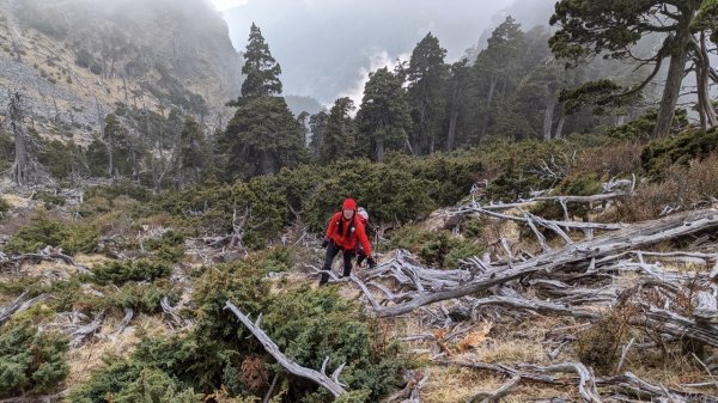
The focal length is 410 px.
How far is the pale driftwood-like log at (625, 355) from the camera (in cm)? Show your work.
Opposite edges: (632, 337), (614, 373)
True span ~ 23.8 cm
Apparent span = sqrt((632 - 614)**2 + (373 - 337)**2) = 40 px
Distance = focal length * true span / apparent span = 410 * 23.8 / 40 = 243.9 cm
